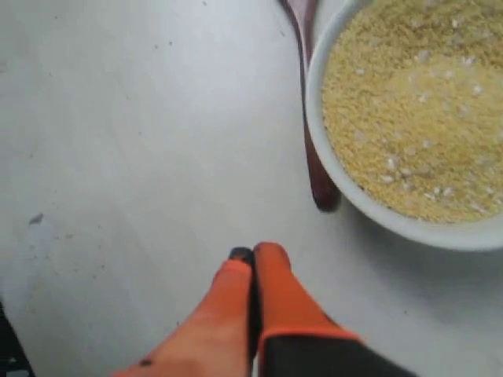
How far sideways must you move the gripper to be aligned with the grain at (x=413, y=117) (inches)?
To line the gripper up with the grain at (x=413, y=117), it needs to move 2.8 in right.
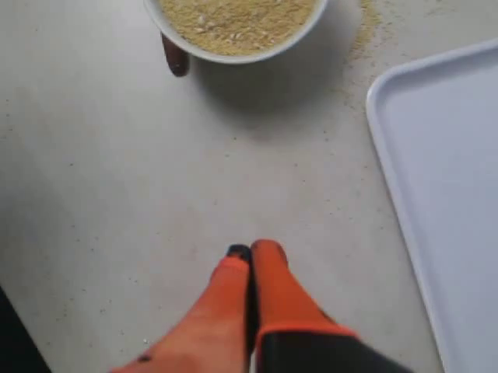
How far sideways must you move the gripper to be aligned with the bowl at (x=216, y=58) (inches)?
To line the gripper up with the bowl at (x=216, y=58), it needs to move 0.8 in left.
